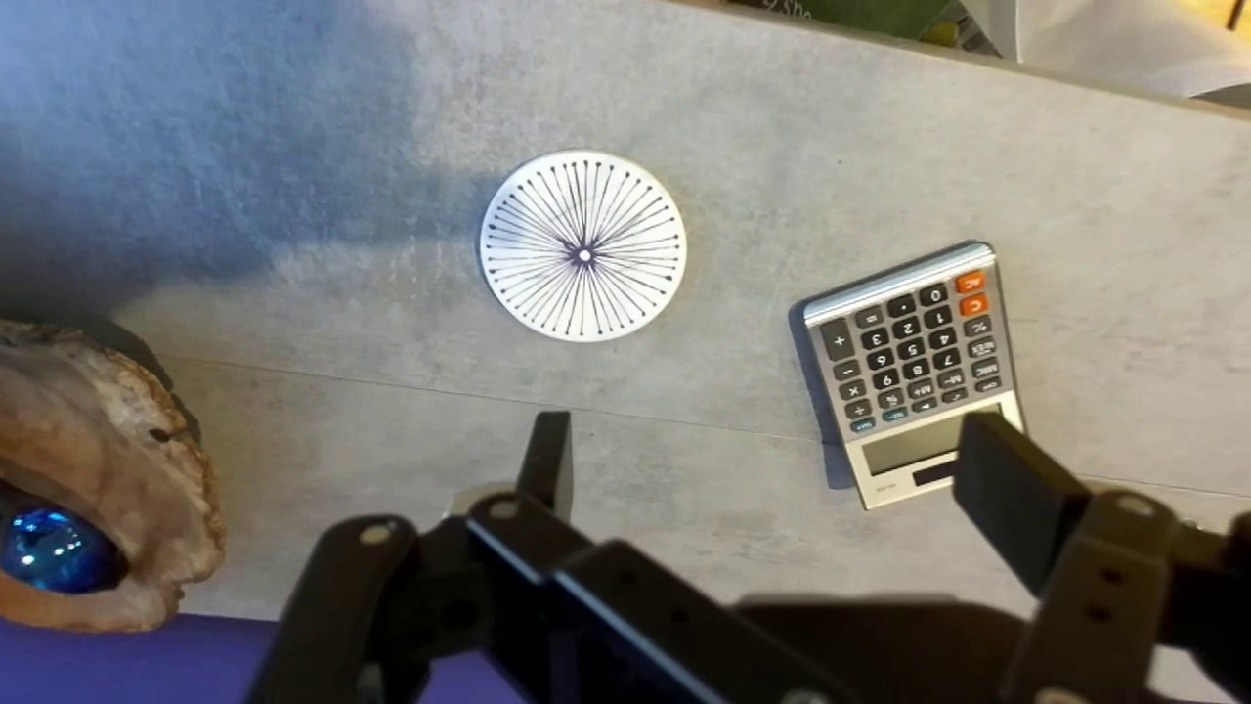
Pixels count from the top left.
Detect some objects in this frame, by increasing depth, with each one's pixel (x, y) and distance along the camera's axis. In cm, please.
round white coaster: [577, 245]; 36.2 cm
silver calculator: [903, 353]; 39.2 cm
blue glass ball: [61, 551]; 42.1 cm

